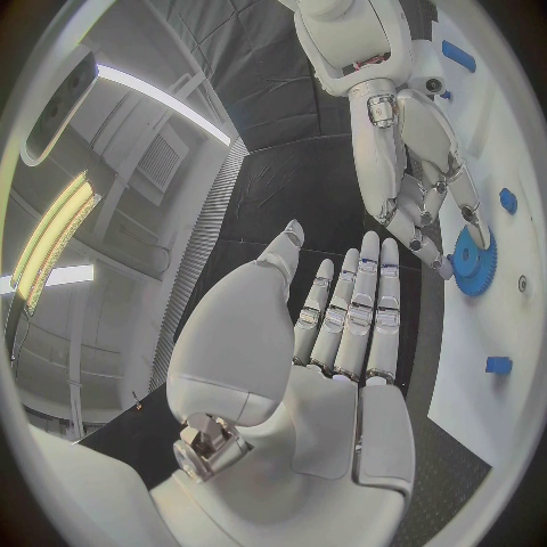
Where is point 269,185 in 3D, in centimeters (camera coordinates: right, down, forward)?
(-4.6, -52.0, 104.4)

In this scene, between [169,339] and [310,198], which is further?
[169,339]

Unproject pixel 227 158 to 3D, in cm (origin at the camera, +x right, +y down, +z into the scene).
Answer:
(-61.6, -118.2, 170.0)

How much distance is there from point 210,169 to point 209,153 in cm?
24.9

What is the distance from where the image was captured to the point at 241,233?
105.7 cm

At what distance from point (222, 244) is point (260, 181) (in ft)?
1.585

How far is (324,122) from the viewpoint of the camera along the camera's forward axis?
890mm

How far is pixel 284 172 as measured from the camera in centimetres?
100.9

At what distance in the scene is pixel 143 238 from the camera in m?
1.403

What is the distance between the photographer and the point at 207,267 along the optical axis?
114.2cm

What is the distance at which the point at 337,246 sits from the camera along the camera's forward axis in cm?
70.8

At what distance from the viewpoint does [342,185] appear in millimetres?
771

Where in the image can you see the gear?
(470, 256)

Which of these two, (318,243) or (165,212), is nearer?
(318,243)

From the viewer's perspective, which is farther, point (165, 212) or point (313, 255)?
point (165, 212)

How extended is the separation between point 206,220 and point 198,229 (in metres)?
0.131

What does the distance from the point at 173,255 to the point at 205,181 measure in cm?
90.9

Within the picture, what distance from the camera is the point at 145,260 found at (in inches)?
55.21
